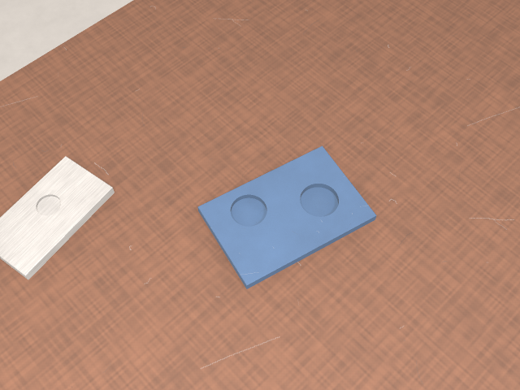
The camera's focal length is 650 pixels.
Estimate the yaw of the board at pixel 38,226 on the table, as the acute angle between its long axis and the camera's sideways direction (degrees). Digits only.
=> 54
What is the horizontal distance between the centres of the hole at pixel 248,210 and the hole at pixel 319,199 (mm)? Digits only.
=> 66
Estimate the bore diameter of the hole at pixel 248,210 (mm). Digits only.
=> 33
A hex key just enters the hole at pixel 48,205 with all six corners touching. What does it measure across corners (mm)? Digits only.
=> 22
